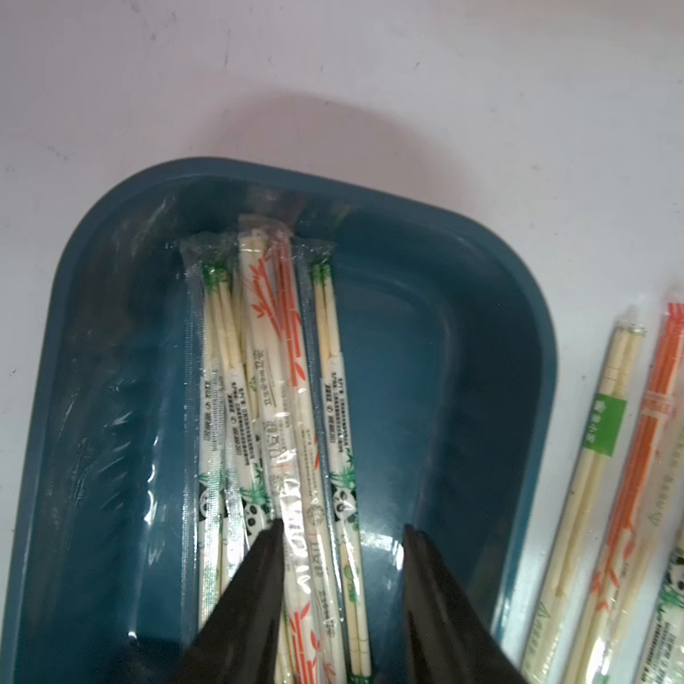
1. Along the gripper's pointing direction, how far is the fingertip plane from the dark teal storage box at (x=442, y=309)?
around 0.106m
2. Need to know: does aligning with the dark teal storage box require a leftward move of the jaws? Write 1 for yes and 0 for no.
0
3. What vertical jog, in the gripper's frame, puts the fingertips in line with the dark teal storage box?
up 0.016m
